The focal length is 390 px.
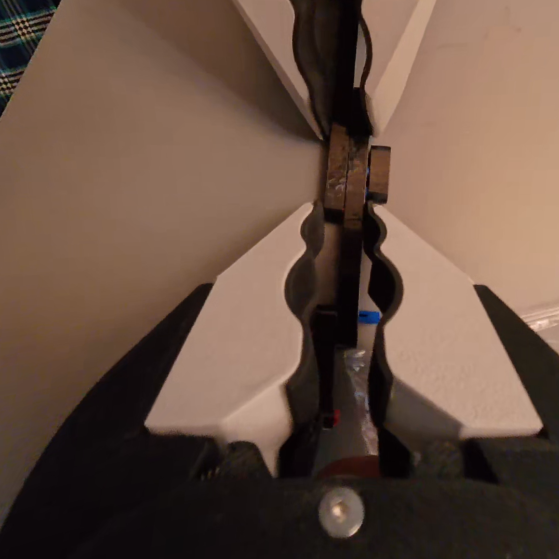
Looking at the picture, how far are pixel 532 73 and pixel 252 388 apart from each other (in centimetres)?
17.0

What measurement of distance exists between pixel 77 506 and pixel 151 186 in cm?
12.6

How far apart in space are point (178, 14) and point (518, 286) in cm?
18.3

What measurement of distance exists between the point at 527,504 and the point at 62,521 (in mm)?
61

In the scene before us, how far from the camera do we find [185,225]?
0.161 meters

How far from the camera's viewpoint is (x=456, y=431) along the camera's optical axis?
62 millimetres

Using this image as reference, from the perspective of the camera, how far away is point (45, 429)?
16.4 cm

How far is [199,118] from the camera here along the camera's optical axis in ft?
0.534

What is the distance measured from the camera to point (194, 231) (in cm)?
16.1

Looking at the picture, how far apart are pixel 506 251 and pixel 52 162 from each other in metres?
0.186

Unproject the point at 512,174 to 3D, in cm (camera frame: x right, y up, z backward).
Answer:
(9.6, 4.3, -14.2)

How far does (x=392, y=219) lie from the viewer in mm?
115

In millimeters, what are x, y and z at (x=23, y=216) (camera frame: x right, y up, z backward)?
(-97, 27, -171)

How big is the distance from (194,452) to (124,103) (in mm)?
152

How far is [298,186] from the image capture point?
0.510 ft

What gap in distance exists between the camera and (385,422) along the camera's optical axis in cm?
7.7

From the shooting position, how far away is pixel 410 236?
0.106 m

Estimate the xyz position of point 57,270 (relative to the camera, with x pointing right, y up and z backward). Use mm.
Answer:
(-83, 5, -167)
